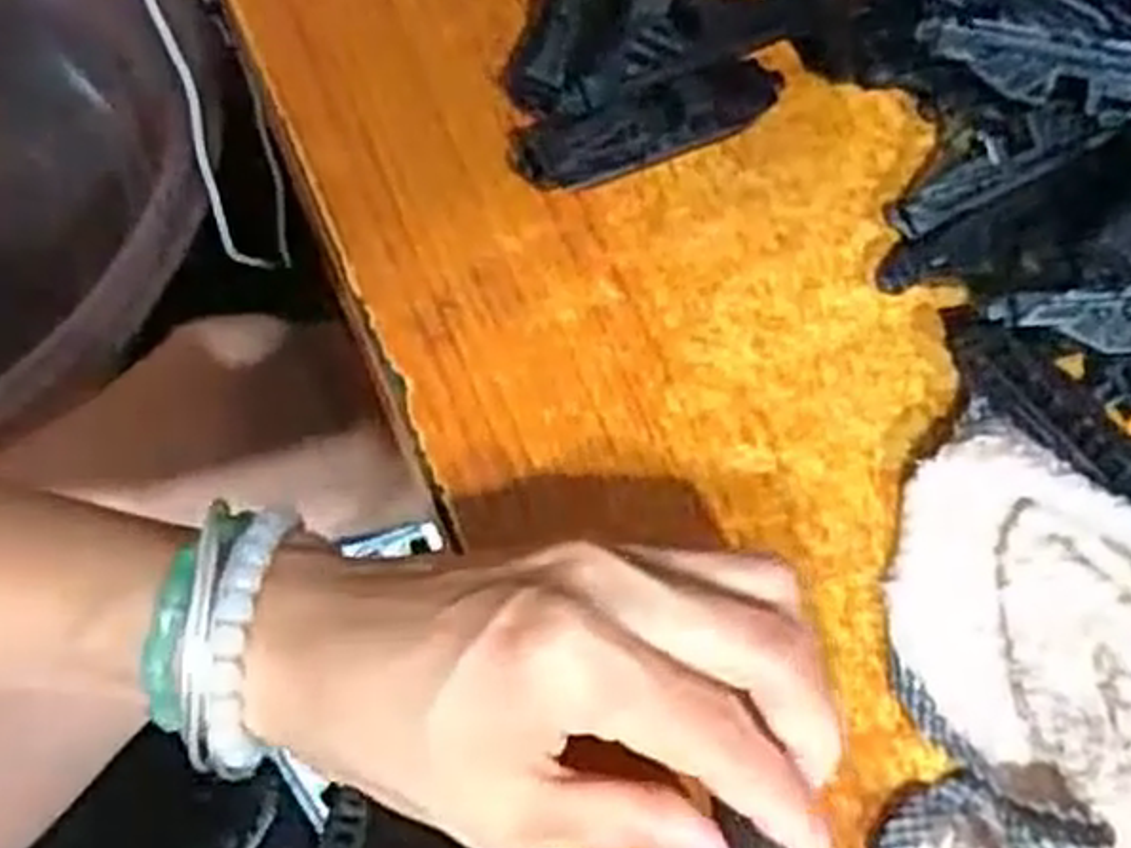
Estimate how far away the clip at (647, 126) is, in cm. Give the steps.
Edges: (516, 169), (783, 77)
Physical size ≈ 8.0 cm
Size in pixels = √((783 - 516)² + (169 - 77)²) = 282 px
Focal length ≈ 1350 px
Depth = focal length × physical size / size in pixels = 1350 × 8.0 / 282 = 38.3 cm
